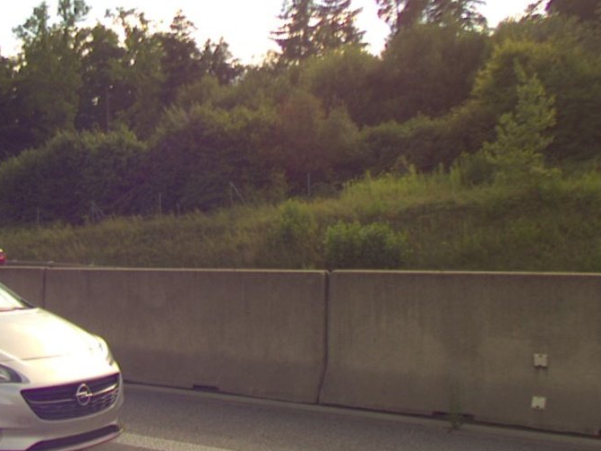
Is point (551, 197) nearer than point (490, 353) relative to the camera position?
No

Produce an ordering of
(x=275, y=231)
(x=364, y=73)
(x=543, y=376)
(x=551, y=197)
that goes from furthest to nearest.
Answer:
(x=364, y=73)
(x=275, y=231)
(x=551, y=197)
(x=543, y=376)

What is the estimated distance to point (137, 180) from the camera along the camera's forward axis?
149 feet

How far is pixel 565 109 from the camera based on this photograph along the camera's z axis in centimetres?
3784

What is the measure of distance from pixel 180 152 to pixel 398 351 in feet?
125

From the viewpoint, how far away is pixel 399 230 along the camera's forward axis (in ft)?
105

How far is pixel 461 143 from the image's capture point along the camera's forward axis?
39.9m

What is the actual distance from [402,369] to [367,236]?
22.8 meters

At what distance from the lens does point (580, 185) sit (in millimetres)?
31281

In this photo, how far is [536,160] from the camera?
30.9 m

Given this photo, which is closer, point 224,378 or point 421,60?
point 224,378

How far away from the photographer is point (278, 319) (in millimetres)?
8571

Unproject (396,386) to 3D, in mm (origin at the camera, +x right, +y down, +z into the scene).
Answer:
(759, 1321, 7988)

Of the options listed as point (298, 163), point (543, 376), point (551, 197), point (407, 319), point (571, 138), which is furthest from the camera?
point (298, 163)

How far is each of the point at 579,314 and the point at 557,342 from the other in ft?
0.84

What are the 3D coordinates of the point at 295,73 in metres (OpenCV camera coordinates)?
(-0.64, -11.76, 73.88)

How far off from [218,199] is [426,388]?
118ft

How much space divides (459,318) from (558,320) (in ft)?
2.39

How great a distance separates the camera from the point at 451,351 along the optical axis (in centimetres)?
787

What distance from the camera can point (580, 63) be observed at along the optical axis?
131 ft

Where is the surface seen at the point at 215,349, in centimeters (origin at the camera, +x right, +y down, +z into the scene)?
(-84, 118, 887)

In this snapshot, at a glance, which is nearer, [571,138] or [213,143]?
[571,138]

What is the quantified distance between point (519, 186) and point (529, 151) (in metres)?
2.92
